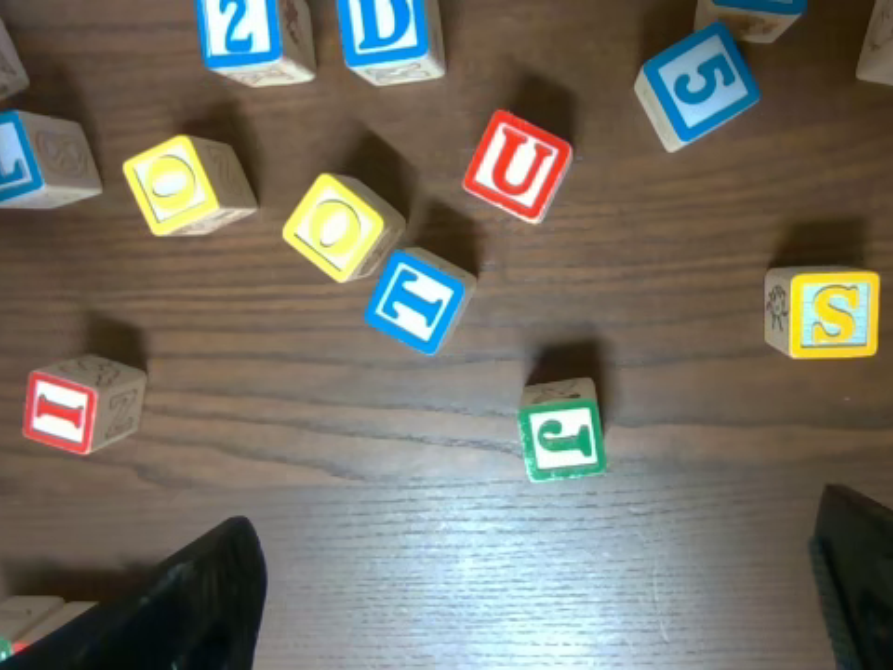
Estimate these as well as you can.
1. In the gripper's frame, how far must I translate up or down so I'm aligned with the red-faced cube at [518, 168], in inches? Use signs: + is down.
-1.4
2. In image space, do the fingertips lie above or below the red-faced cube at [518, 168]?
below
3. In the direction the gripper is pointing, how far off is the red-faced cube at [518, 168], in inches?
5.6
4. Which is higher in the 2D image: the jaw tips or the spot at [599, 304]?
the spot at [599, 304]
